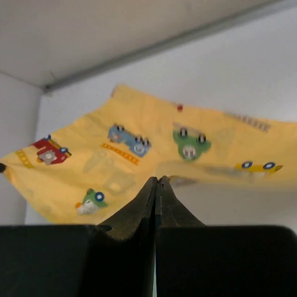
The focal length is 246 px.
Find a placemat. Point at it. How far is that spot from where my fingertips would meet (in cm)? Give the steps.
Where the fingertips would meet: pixel (158, 181), depth ~ 14.9 cm
Placemat: pixel (154, 142), depth ~ 54.3 cm
Forward = object depth - fingertip depth = 54.3 - 14.9 = 39.4 cm
Right of the fingertips ~ -2.3 cm
Down from the fingertips ~ -3.6 cm
Straight-line distance = sqrt(forward**2 + right**2 + down**2) = sqrt(39.4**2 + (-2.3)**2 + (-3.6)**2) = 39.6 cm
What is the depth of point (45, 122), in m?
0.821
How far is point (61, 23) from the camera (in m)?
0.537
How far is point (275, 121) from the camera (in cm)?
42.6
